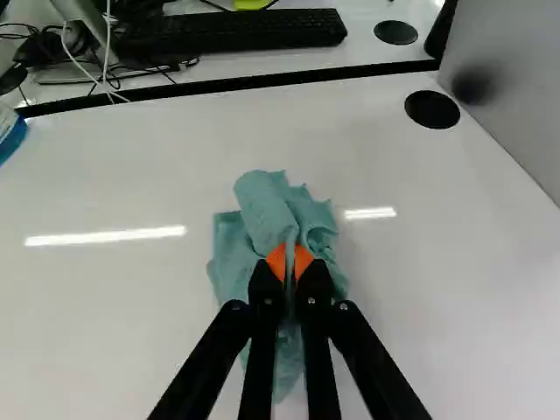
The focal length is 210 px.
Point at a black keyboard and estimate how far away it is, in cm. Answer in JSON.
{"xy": [166, 39], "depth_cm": 37.8}
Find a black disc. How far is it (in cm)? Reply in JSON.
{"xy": [430, 108], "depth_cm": 34.6}
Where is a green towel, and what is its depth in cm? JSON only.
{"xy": [278, 213], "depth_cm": 19.2}
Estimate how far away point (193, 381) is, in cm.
8.6
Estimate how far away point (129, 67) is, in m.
0.385
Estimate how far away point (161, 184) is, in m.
0.303
